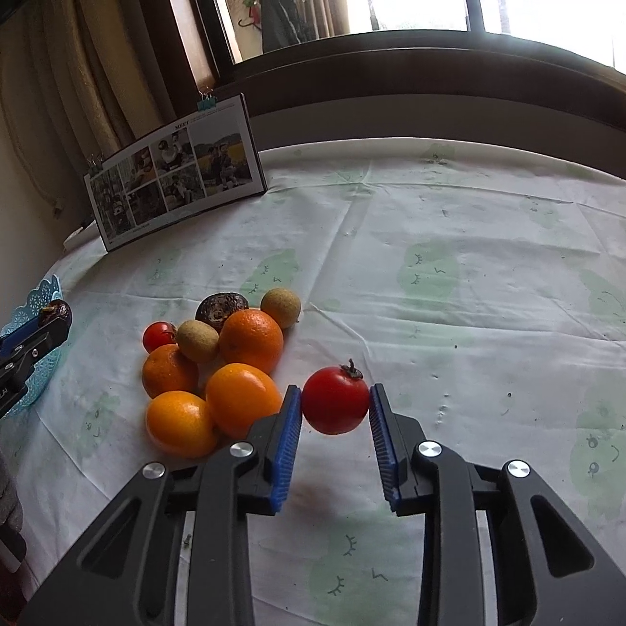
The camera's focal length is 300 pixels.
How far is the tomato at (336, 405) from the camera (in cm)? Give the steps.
Real size: about 2.8 cm
Opposite edges: (324, 367), (345, 432)
Apparent size = sqrt((345 - 324)^2 + (432 - 367)^2) = 68 px
Depth = focal length * real size / apparent size = 300 * 2.8 / 68 = 12.4 cm
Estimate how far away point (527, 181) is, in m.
0.275
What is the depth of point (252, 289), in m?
0.231
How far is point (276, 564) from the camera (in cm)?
10.3
